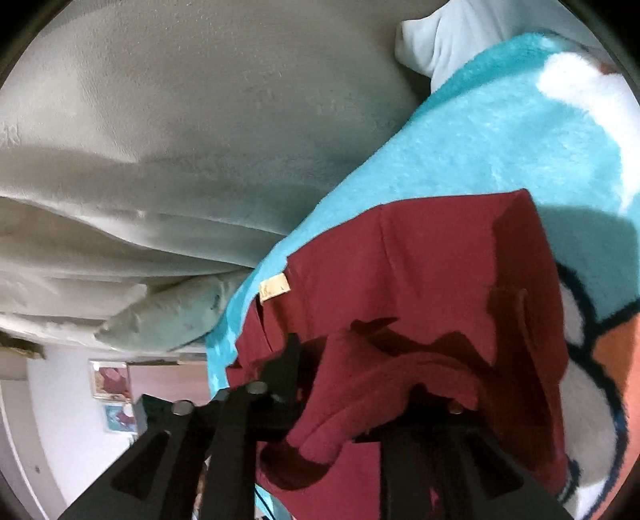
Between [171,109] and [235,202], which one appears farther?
[235,202]

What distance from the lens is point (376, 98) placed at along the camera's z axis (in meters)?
0.153

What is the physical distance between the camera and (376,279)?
123mm

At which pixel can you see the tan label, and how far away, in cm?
(274, 287), 22.5 cm

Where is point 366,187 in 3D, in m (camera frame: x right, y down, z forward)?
(0.033, -0.058, 0.156)

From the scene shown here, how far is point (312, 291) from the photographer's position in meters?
0.172

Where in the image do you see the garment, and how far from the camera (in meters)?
(420, 279), 0.106 meters

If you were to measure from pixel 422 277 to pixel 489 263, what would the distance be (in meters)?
0.033

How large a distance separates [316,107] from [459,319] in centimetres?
17.0

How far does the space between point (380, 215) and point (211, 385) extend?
2.122 feet

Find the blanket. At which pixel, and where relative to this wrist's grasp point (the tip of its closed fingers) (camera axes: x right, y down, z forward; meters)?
(500, 139), offset (0.083, -0.098, -0.053)

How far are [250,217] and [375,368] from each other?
0.814 feet

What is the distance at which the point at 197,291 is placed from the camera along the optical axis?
0.411 metres

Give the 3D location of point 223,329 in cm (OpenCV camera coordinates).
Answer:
(-18.8, 11.0, 46.0)

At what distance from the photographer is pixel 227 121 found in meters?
0.147

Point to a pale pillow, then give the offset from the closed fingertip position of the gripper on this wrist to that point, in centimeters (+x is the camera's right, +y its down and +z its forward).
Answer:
[168,320], offset (-26.6, 4.5, 24.8)

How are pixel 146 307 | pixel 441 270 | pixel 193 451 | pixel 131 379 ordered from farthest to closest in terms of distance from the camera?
pixel 131 379, pixel 146 307, pixel 441 270, pixel 193 451

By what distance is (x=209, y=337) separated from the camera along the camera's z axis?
0.594 m

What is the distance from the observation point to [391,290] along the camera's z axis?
4.68 inches

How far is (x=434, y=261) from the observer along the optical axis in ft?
0.328

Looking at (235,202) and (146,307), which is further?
(146,307)
